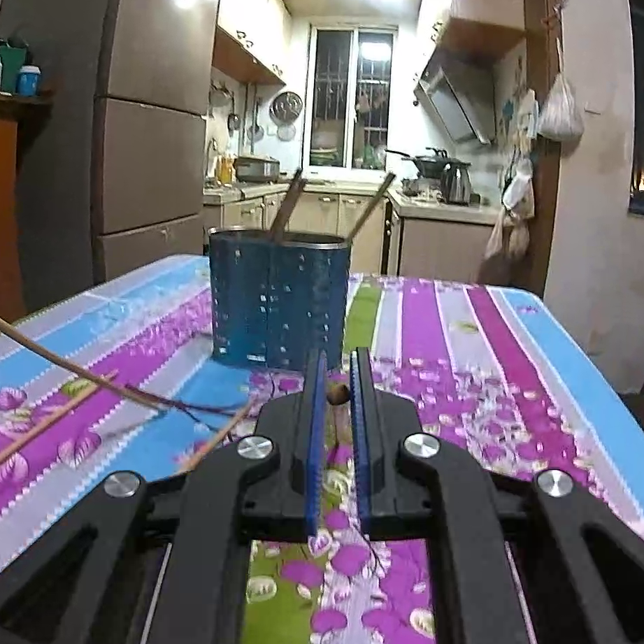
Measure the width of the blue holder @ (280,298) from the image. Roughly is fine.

6 inches

